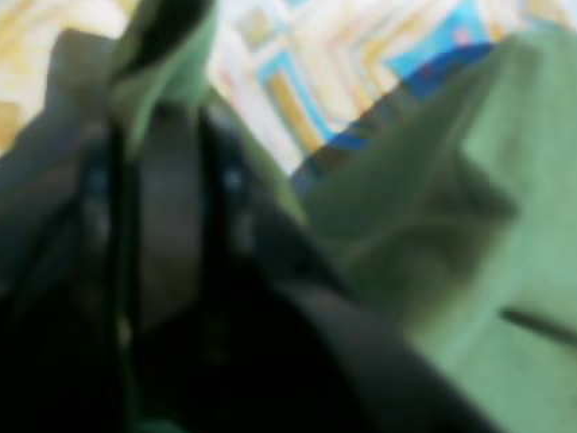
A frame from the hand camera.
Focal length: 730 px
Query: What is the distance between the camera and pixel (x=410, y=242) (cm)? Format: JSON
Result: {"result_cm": 13.7}
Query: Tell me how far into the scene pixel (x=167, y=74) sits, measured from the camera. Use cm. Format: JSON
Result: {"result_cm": 10.4}
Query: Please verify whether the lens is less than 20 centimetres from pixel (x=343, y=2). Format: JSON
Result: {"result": true}
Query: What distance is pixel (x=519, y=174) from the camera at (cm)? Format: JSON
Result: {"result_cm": 15.2}
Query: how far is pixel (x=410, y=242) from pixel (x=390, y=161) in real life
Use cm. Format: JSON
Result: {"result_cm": 1.5}
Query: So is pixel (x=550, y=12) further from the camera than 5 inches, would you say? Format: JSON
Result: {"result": true}
